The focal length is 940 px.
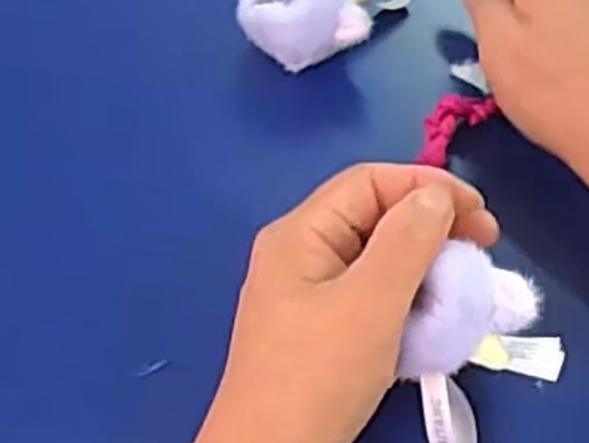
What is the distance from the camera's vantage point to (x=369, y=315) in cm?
31.8

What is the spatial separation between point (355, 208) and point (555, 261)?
11.1 cm

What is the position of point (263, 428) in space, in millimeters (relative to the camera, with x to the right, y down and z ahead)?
(-10, 67, 313)

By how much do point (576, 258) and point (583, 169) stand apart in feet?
0.155

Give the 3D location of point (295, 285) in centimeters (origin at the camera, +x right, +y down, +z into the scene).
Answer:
(0.1, 2.2, 32.8)

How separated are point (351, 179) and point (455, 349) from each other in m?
0.074

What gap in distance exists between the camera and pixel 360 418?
32.3cm

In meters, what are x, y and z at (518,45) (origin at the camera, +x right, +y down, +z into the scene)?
(0.095, -0.075, 0.389)

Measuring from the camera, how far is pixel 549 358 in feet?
1.104

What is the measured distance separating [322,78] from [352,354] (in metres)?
0.187

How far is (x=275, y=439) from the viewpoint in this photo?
0.313m

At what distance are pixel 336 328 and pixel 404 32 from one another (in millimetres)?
211

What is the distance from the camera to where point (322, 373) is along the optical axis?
1.033ft

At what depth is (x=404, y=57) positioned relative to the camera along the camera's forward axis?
46.6cm

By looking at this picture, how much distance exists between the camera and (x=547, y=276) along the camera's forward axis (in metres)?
0.404

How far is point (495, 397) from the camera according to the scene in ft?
1.234

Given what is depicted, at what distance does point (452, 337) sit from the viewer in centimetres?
32.3
